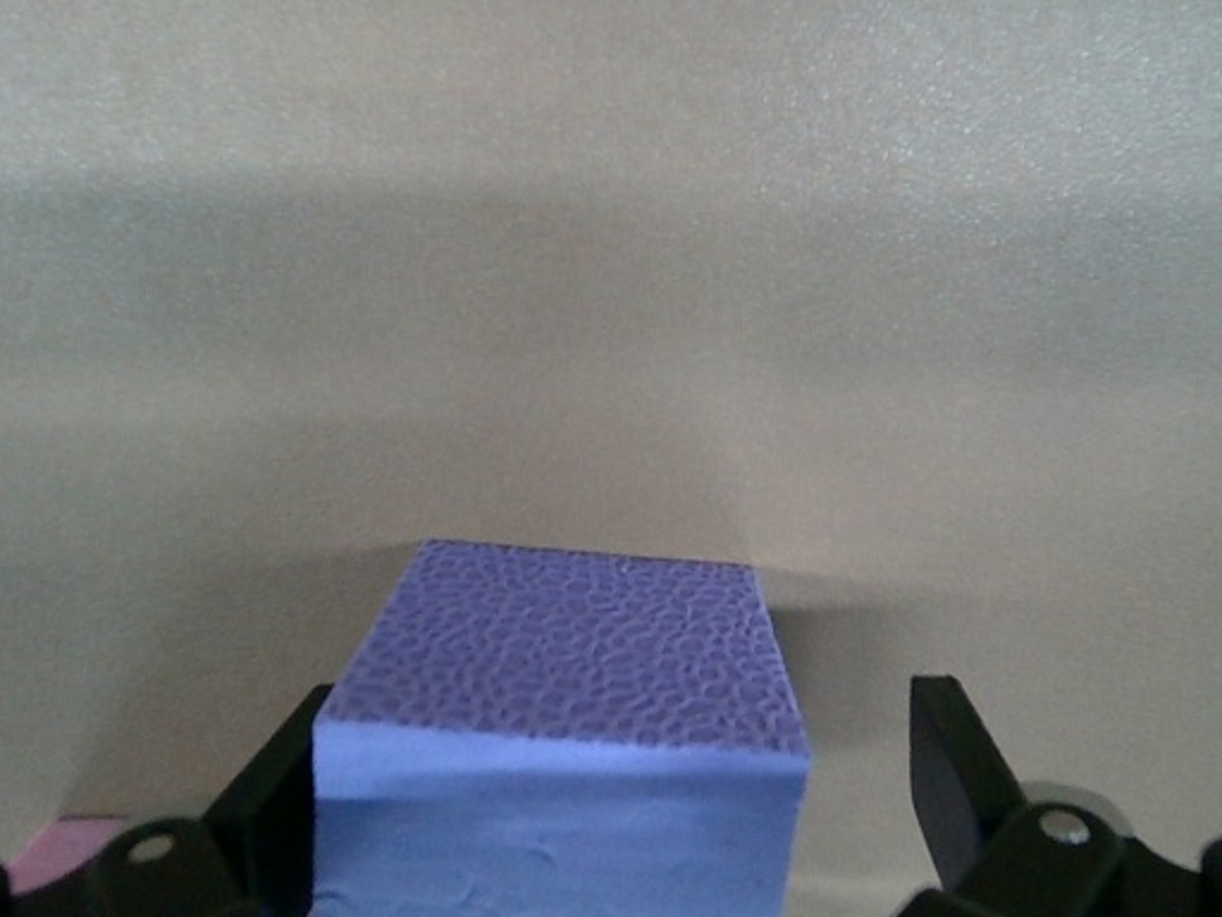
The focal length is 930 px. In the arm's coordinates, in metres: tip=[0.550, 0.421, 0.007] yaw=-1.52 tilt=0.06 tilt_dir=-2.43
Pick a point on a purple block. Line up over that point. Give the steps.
Purple block: at (566, 739)
Going straight down, the gripper lands at: (639, 695)
Error right in the image ≈ -0.008 m
Error up in the image ≈ 0.021 m (as if seen from straight overhead; perspective puts the point's pixel below the landing spot)
Image right, in the arm's axes = (cos(yaw), sin(yaw)) = (cos(-1.52), sin(-1.52)) = (0.051, -0.999)
Image up, in the arm's axes = (-sin(yaw), cos(yaw)) = (0.999, 0.051)
Move = error right × image right + error up × image up = -0.008 × (0.051, -0.999) + 0.021 × (0.999, 0.051) = (0.021, 0.009) m
Target = tip + move = (0.550, 0.421) + (0.021, 0.009) = (0.571, 0.430) m
Length of the move = √(0.021² + 0.009²) = 0.023 m
Lined up already (within 0.02 m)? 0.023 ≥ 0.02, so no
